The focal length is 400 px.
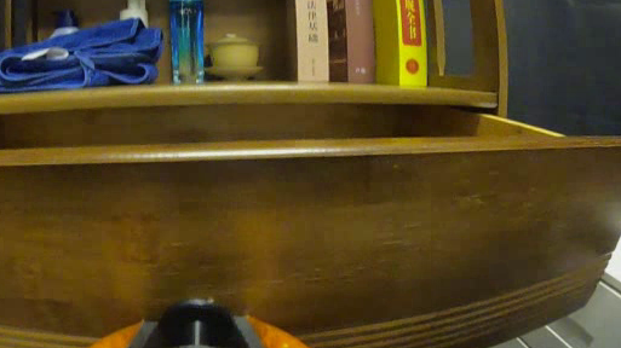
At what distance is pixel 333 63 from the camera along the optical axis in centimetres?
53.2

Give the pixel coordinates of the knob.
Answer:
(194, 347)

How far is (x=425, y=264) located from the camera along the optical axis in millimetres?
170

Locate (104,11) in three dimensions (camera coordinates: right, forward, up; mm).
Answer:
(-320, 537, 315)

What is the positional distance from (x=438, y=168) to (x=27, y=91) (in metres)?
0.392

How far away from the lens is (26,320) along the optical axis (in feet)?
0.431

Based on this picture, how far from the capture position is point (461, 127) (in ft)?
1.170

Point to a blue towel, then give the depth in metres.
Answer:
(73, 57), 0.331 metres

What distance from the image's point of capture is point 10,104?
0.771ft

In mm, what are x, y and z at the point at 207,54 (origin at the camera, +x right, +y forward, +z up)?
(-155, 592, 220)

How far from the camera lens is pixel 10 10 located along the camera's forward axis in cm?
39.9

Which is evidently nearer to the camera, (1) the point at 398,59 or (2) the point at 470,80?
(2) the point at 470,80

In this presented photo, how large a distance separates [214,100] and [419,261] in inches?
7.84

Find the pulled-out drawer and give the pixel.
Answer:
(197,238)

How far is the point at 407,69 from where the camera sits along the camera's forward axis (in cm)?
45.5

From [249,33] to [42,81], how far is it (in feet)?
1.237

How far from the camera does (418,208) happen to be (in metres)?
0.158

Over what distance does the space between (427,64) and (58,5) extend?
22.97 inches

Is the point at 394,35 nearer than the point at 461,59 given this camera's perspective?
Yes

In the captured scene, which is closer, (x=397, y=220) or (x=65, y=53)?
(x=397, y=220)
